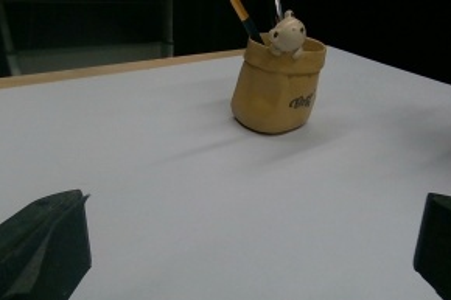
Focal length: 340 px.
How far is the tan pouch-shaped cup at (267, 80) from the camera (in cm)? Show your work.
Physical span ≈ 7.3 cm
Edge pixels: (240, 73), (315, 93)
Apparent span = √((315 - 240)² + (93 - 73)²) = 78 px
Distance from the camera = focal length × physical span / apparent span = 340 × 7.3 / 78 = 31.8 cm
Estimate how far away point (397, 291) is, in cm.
18.8
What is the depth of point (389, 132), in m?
0.358
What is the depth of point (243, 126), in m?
0.341
